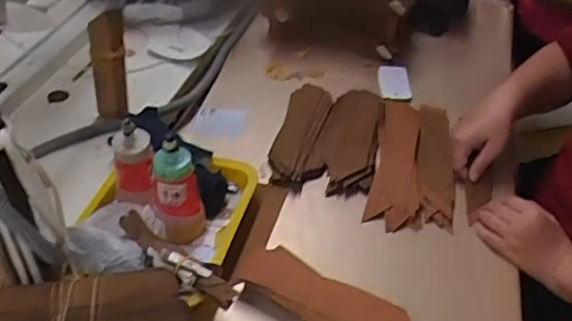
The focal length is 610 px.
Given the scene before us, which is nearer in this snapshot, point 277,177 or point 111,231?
point 111,231

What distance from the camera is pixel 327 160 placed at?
3.016 feet

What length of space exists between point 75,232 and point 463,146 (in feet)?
1.789

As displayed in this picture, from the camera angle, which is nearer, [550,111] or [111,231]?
[111,231]

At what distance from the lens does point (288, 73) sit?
1105 mm

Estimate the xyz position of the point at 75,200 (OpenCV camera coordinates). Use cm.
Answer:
(-31.1, 5.9, 89.9)

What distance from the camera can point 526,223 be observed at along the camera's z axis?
0.779 m

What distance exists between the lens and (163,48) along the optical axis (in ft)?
3.688

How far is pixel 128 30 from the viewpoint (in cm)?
116.9

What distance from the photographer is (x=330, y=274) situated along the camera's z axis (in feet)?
2.462

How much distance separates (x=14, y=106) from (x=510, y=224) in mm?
749

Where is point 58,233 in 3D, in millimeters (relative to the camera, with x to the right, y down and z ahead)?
(-230, 74, 614)

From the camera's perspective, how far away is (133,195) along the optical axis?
0.783 m

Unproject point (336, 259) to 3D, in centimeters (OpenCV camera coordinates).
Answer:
(6.5, 12.7, 77.9)

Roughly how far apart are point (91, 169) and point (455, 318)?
1.762 ft

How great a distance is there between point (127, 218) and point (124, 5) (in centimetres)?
52.6

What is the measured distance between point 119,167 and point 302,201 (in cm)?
25.9

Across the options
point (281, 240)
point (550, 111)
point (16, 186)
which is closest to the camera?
point (16, 186)

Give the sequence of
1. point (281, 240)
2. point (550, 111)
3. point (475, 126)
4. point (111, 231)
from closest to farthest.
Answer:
point (111, 231), point (281, 240), point (475, 126), point (550, 111)

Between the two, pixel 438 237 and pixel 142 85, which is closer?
pixel 438 237

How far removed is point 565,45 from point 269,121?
1.963 feet

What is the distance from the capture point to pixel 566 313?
806mm

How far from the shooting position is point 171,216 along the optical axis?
2.468 ft
